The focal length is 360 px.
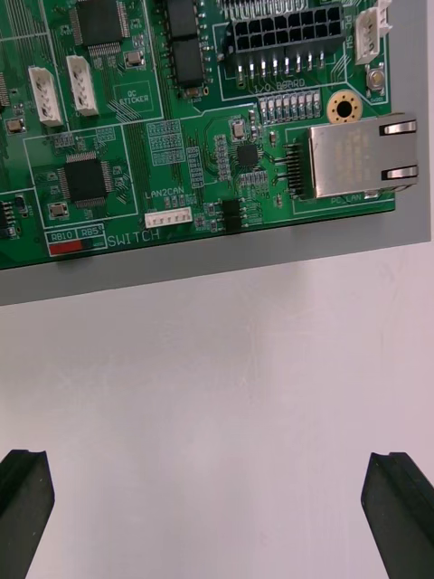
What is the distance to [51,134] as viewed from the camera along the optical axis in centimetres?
9.2

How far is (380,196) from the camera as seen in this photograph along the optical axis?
0.316ft

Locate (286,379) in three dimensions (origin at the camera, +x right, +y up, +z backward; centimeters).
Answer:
(5.5, -6.6, -26.2)

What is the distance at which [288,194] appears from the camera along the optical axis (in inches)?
3.81

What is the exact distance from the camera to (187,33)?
0.275ft

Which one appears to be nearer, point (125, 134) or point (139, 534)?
point (125, 134)

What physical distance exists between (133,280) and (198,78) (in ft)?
0.178

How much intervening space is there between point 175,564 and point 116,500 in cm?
6.9

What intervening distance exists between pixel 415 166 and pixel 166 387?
221 mm

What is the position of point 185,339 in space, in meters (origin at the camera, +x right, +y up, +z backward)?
(-0.019, -0.035, -0.256)

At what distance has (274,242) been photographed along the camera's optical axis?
10.0 cm

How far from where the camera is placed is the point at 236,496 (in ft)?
0.890

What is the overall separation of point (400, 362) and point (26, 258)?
0.816 ft

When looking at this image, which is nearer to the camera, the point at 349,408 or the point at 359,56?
the point at 359,56

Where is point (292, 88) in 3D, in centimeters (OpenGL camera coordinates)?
(2.1, 5.2, -9.1)

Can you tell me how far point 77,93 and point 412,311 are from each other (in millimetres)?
244

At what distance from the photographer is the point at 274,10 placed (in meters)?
0.086

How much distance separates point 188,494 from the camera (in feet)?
0.896

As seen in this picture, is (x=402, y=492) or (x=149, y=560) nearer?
(x=402, y=492)

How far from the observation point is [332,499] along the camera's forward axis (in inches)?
10.42

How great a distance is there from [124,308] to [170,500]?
0.508ft
